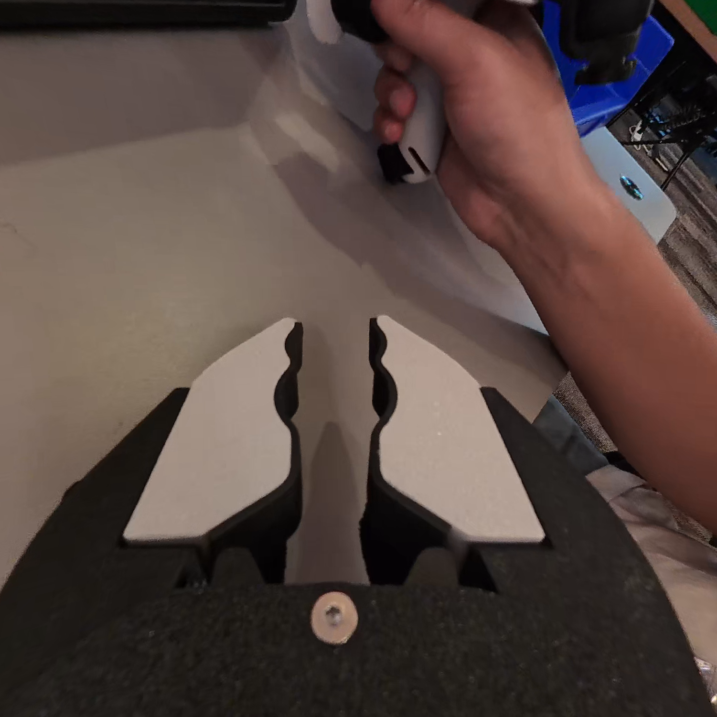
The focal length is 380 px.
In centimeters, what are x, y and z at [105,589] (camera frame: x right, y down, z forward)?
(-3.7, 3.3, 5.4)

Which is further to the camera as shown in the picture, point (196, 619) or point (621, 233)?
point (621, 233)

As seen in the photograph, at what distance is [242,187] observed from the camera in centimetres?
20.6

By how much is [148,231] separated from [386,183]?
0.527 ft

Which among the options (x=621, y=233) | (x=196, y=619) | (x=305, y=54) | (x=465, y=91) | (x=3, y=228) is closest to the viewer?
(x=196, y=619)

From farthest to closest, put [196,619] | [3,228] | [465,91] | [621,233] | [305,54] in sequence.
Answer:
[305,54]
[621,233]
[465,91]
[3,228]
[196,619]

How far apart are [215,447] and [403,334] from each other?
6.2 cm

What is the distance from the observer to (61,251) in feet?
0.496

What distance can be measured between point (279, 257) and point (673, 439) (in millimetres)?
255

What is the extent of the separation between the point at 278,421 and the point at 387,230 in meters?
0.192

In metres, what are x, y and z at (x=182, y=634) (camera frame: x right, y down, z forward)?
(-0.022, 0.034, 0.047)

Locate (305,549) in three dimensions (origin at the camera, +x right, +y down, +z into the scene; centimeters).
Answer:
(-2.2, 7.5, 15.2)

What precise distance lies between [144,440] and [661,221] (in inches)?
22.80

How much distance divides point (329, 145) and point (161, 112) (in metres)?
0.102

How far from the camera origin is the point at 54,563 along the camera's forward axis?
57 millimetres

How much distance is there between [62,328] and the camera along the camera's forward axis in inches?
5.56

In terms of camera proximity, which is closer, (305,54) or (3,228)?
(3,228)

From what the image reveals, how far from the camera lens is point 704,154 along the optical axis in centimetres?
336.3

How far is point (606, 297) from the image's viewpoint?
0.215m

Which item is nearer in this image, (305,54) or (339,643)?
(339,643)

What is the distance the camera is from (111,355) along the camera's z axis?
0.146m

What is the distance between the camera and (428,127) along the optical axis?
0.215 meters

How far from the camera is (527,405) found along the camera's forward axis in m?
0.242
